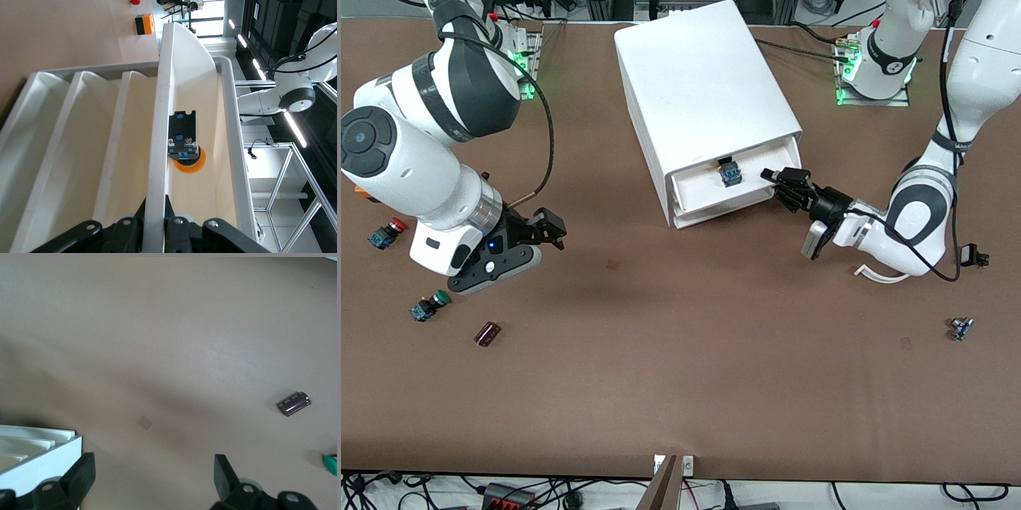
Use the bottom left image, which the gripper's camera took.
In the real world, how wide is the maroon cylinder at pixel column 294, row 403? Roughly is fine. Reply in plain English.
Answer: The breadth of the maroon cylinder at pixel column 294, row 403 is about 32 mm.
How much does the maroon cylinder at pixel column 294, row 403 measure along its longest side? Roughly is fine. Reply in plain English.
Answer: The span of the maroon cylinder at pixel column 294, row 403 along its longest direction is 57 mm.
